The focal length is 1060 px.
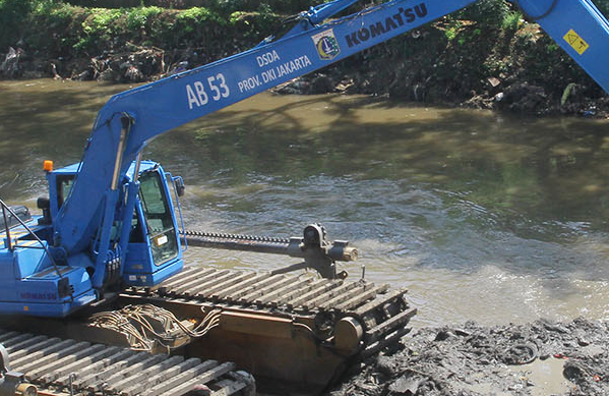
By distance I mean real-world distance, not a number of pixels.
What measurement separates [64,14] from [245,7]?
5.46 m

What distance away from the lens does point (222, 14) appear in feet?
93.5

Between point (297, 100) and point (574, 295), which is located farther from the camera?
point (297, 100)

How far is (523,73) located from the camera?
23.4 metres

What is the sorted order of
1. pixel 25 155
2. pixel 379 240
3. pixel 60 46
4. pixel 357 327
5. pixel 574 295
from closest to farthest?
pixel 357 327 < pixel 574 295 < pixel 379 240 < pixel 25 155 < pixel 60 46

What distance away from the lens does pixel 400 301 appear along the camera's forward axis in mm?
10797

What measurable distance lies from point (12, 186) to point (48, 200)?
870cm

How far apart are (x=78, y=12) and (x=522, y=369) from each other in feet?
77.1

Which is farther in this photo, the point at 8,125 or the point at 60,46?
the point at 60,46

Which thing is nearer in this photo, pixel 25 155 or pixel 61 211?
pixel 61 211

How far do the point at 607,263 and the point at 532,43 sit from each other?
1123 cm

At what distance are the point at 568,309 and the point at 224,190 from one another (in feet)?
25.7

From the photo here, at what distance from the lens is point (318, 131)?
22425 mm

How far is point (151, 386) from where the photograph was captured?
880 cm

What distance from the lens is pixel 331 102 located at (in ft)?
82.0

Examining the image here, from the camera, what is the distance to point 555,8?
9.66m

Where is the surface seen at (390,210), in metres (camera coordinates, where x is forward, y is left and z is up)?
(16.65, -1.36, -0.19)

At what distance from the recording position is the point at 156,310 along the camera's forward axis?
10.6 metres

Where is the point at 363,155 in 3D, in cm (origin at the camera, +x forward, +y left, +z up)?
(2023, -113, 81)

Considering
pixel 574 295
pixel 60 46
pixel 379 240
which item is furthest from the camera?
pixel 60 46

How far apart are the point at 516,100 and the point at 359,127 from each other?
3.50m

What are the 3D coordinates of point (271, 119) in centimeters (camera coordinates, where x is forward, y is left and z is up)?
(2386, 68, 172)

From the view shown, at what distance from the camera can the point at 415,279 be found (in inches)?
531
